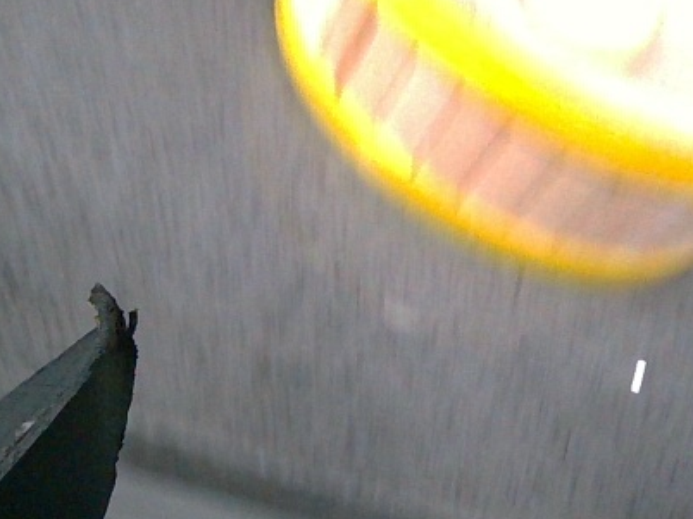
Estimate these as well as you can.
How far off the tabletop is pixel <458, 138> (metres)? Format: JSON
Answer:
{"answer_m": 0.048}
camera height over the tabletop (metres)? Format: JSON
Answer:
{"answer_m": 0.193}
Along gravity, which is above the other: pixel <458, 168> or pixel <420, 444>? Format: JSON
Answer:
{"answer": "pixel <458, 168>"}
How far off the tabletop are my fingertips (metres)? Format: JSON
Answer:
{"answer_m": 0.111}
